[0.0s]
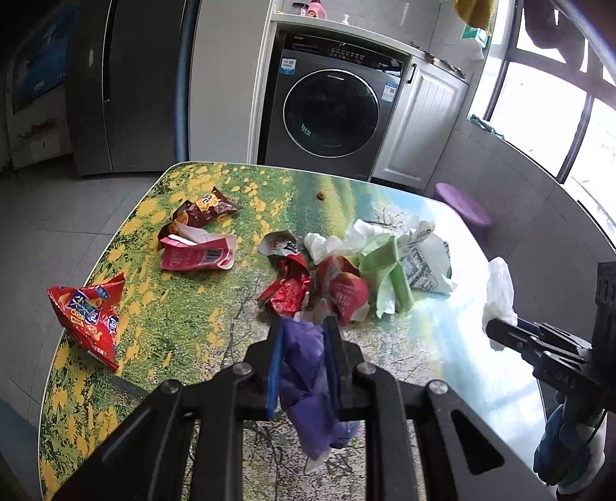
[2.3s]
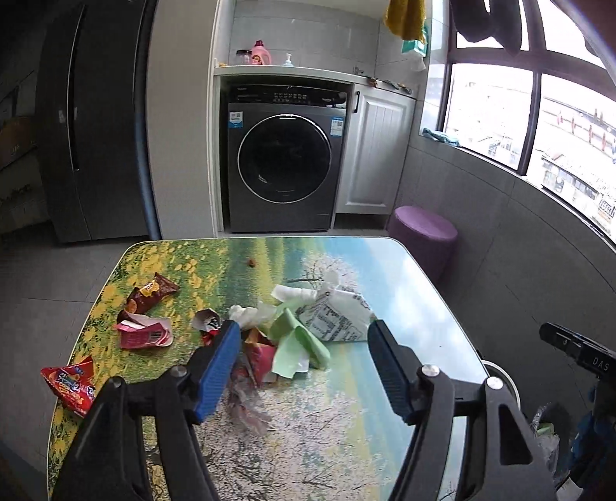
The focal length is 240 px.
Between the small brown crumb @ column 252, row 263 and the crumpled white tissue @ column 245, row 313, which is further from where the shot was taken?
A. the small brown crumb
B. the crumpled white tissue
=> A
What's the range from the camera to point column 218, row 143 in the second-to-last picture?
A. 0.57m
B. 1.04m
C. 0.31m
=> B
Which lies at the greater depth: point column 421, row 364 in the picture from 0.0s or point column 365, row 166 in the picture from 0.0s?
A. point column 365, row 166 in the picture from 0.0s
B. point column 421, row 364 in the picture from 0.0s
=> A
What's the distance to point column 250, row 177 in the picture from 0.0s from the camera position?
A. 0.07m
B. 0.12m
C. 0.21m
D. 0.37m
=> D
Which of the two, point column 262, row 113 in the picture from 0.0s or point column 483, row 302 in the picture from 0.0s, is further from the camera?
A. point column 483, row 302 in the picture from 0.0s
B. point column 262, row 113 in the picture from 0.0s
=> B
